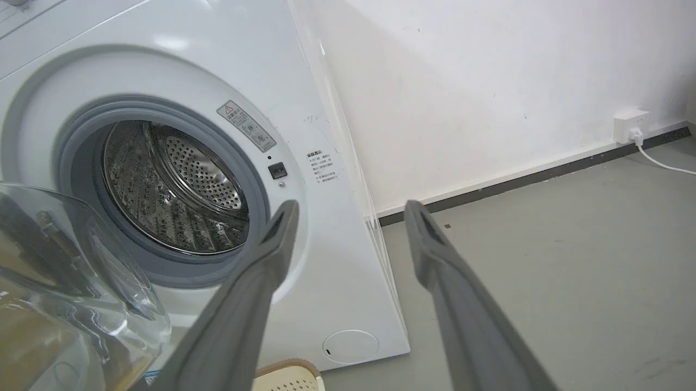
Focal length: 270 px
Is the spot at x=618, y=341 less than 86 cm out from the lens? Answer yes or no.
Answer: Yes
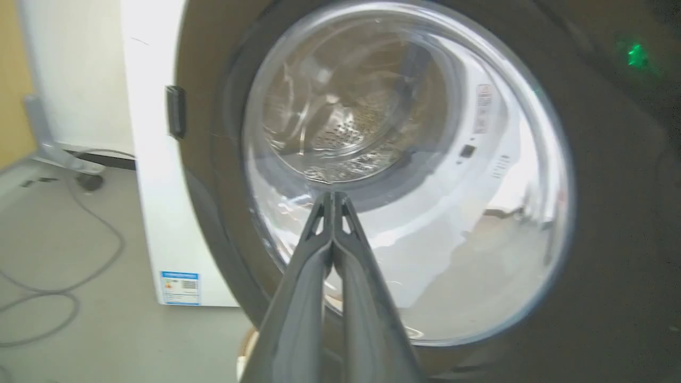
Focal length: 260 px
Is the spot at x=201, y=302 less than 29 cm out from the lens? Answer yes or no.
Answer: No
